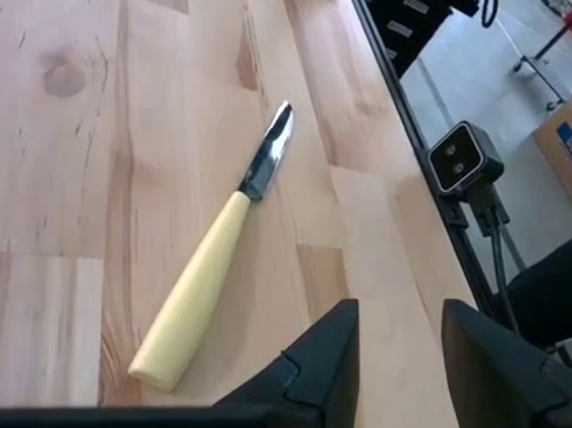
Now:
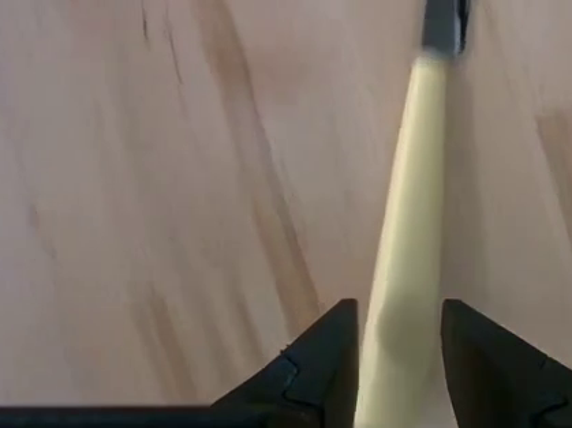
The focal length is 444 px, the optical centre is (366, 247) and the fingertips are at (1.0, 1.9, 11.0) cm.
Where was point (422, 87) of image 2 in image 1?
[233, 208]
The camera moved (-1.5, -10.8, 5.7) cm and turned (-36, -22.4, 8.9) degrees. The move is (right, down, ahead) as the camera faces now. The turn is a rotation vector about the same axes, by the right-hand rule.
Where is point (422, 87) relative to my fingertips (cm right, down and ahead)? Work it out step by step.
Match in image 1: (233, 208)
Lens distortion: small
With the camera's turn undone = (233, 208) rotated by (36, 22.4, -8.9) degrees = (372, -115)
Parallax in y = -115 − 87 = -202 px
Pixels from centre = -115 − 247 = -362 px
Depth = (focal length × move down − pixels from centre × move ahead) / parallax = (444 × (-10.8) − (-362) × 5.7) / (-202) = (-4795.2 − (-2063.4)) / (-202) = -2731.8 / (-202) = 13.5 cm
Right of the camera = (x − centre x) × depth / focal length = (422 − 366) × 13.5 / 444 = 1.7 cm
Down from the camera = (y − centre y) × depth / focal length = (87 − 247) × 13.5 / 444 = -4.9 cm
Offset = (right, down, depth) − fingertips = (1.7, -4.9, 13.5) − (1.0, 1.9, 11.0) = (0.7, -6.8, 2.5) cm
Would closing now pinch that exact spot? no
